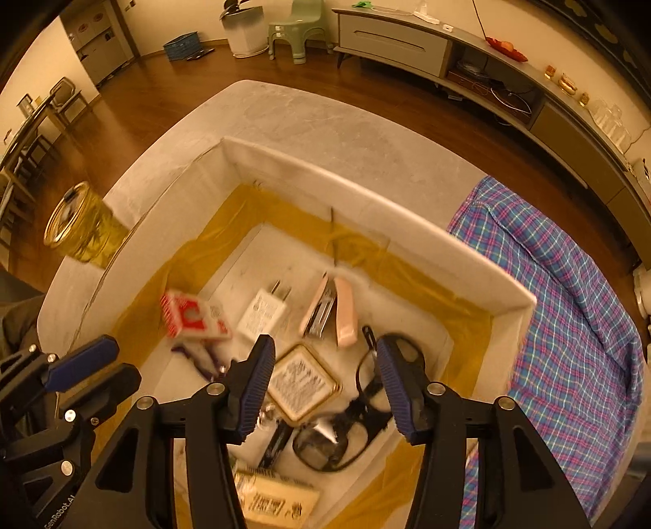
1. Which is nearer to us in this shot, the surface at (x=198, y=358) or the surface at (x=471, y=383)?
surface at (x=471, y=383)
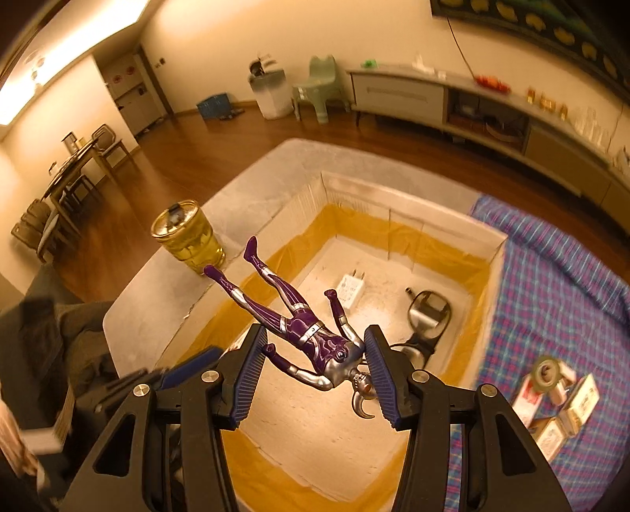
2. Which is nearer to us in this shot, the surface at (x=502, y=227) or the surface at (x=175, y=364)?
surface at (x=175, y=364)
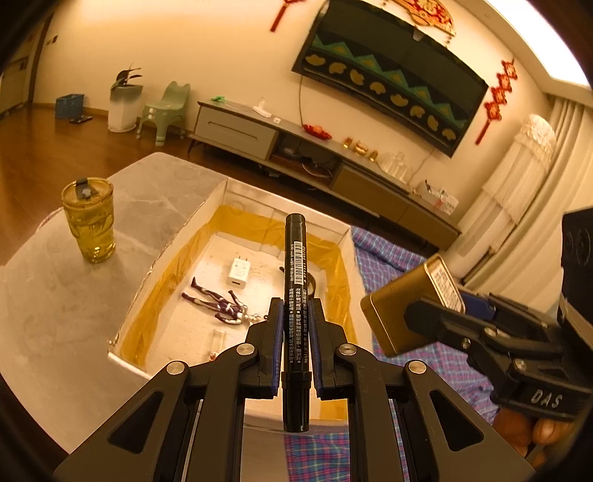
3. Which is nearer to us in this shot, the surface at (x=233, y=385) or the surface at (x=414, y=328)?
surface at (x=233, y=385)
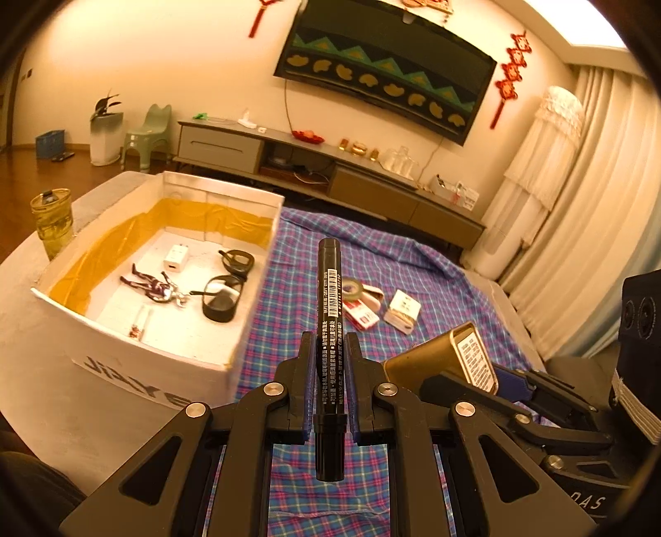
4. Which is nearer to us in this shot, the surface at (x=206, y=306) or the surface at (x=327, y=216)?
surface at (x=206, y=306)
